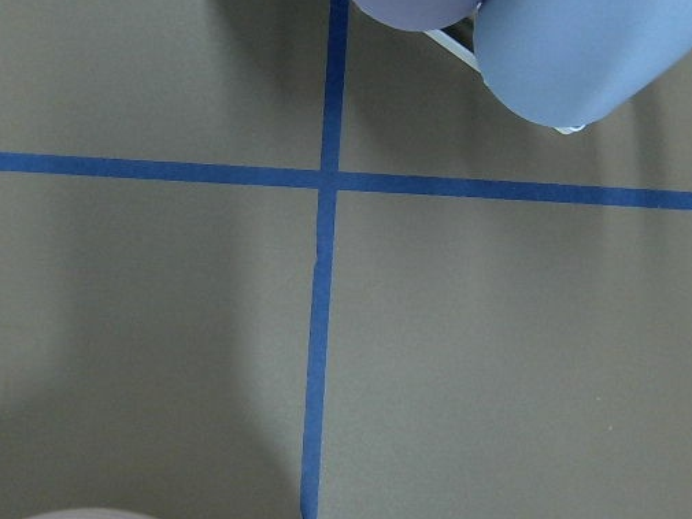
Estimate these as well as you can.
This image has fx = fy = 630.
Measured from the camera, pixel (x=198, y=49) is 33.8 cm away.
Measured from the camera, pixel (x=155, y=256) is 34.5 cm away.
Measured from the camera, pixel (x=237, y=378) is 35.0 cm away.
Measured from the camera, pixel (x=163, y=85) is 33.9 cm away.
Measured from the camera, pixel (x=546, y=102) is 25.9 cm away.
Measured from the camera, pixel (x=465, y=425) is 35.4 cm away.
